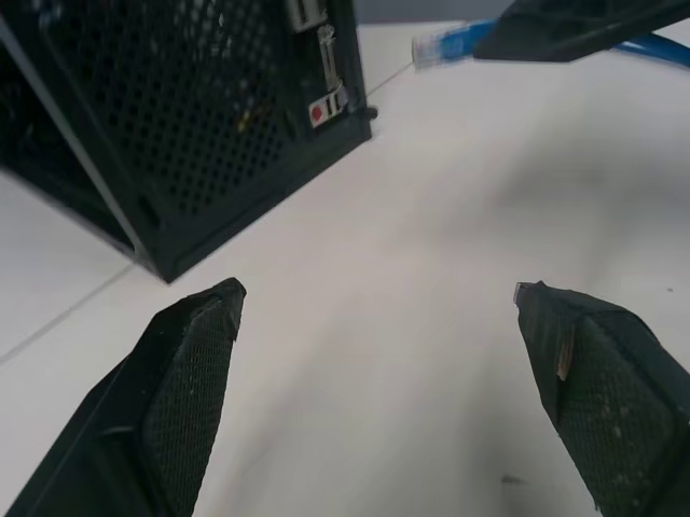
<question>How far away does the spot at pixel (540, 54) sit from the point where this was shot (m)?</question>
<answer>0.133</answer>
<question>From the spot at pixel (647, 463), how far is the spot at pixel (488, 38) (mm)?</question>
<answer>132</answer>
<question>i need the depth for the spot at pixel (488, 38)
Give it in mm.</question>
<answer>140</answer>
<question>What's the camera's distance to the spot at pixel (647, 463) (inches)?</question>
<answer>2.4</answer>
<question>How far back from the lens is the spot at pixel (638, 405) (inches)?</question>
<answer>2.4</answer>
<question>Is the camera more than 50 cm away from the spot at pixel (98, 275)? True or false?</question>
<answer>False.</answer>
